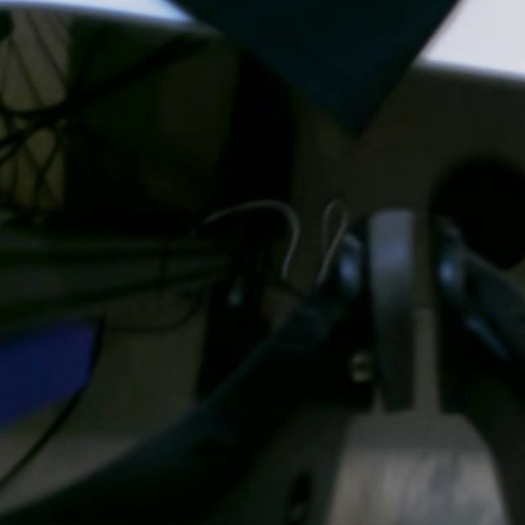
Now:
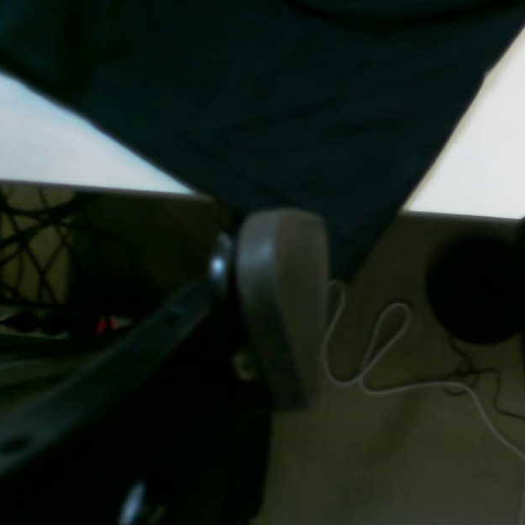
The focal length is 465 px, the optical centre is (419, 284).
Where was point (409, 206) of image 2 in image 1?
[425, 55]
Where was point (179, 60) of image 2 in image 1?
out of view
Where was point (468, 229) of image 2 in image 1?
[476, 156]
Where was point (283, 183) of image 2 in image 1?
[290, 17]
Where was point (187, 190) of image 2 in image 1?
[186, 19]
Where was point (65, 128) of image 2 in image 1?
out of view
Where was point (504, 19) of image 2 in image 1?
out of view
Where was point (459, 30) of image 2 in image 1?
out of view
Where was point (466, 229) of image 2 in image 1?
[474, 156]
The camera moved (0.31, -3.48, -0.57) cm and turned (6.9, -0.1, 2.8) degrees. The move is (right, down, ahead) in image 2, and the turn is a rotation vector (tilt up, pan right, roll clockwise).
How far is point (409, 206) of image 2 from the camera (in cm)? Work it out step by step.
Match in image 1: (425, 55)
Lens distortion: small
With the camera's turn undone = (425, 55) rotated by (-6.9, 0.1, -2.8) degrees = (416, 121)
Shift in y = 121 − 206 = -85 px
Pixels from centre = 121 − 284 = -163 px
Depth = (focal length × move down − pixels from centre × move ahead) / shift = (465 × (-3.48) − (-163) × (-0.57)) / (-85) = (-1618.2 − 92.91) / (-85) = -1711.11 / (-85) = 20.1 cm
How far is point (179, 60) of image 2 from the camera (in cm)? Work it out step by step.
Match in image 1: out of view, so can't triangulate
Estimated depth ≈ 18.5 cm
